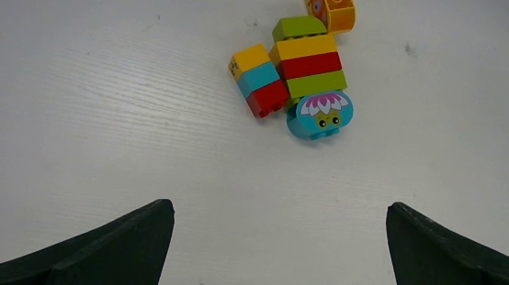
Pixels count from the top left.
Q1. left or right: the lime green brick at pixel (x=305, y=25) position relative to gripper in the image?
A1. Right.

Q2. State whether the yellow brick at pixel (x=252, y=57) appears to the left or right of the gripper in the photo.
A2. Left.

